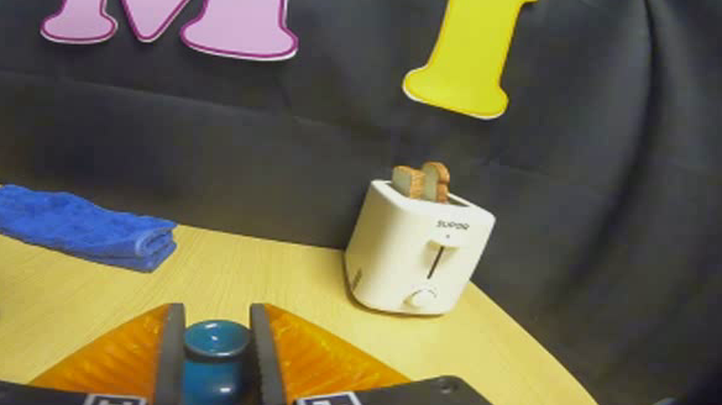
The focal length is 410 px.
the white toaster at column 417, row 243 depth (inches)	15.5
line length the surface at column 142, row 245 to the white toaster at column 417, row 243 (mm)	309
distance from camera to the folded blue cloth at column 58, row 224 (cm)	41.8
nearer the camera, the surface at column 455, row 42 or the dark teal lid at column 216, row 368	dark teal lid at column 216, row 368
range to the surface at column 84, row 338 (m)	0.247
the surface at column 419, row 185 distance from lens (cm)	44.8
